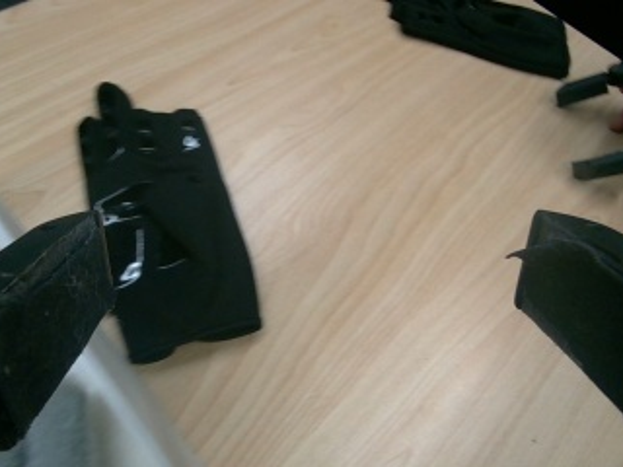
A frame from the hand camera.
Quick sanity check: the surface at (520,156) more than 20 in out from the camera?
nope
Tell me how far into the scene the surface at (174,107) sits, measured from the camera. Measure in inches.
~13.5 in
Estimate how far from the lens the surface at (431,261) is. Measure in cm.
~32.4 cm
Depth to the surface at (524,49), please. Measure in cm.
~44.6 cm
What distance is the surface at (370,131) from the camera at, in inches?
~14.6 in
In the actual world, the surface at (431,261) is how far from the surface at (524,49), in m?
~0.275 m
